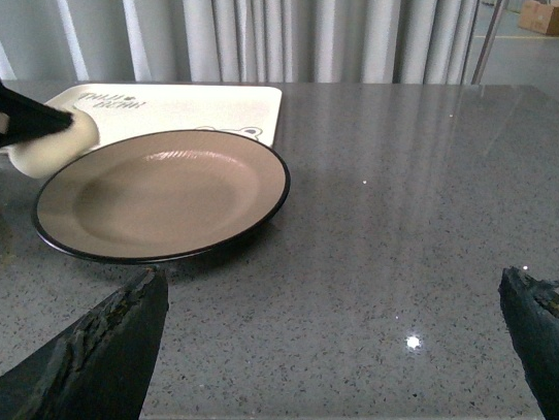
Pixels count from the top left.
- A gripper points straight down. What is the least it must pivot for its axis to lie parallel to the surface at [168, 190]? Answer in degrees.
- 84°
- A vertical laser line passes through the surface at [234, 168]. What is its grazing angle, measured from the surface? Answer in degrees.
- 54°
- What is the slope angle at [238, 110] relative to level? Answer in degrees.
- 2°
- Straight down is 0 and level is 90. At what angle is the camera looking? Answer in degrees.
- 56°
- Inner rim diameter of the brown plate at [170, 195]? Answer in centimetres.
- 20.4 centimeters
